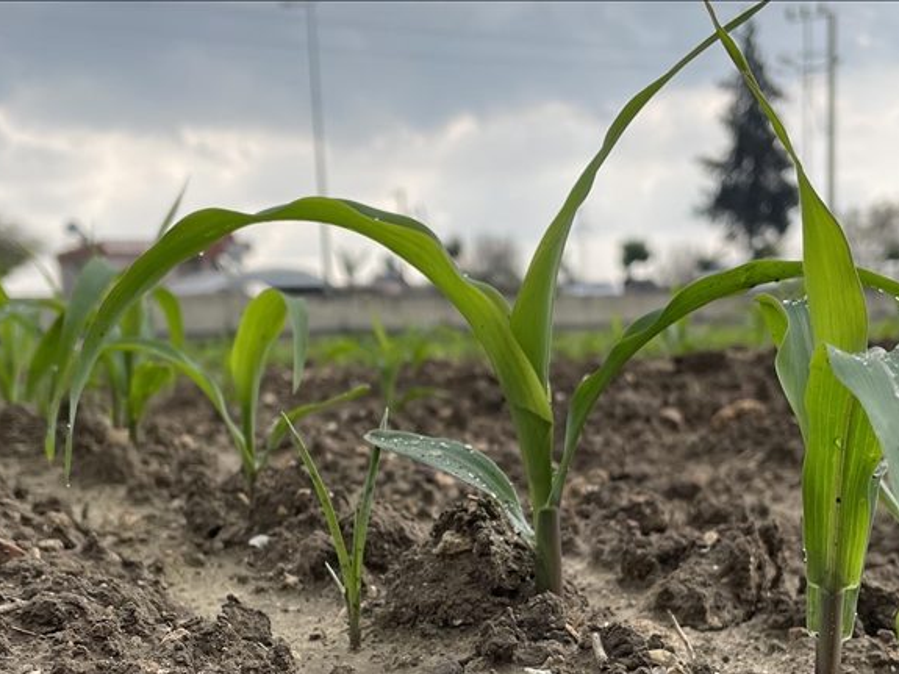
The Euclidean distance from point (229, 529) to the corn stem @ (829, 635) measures 12.3 inches.
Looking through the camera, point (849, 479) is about 18.2 inches away.
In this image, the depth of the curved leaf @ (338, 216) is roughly 19.7 inches.
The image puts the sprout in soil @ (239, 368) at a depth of 28.4 inches.
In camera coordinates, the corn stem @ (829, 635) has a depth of 18.8 inches.
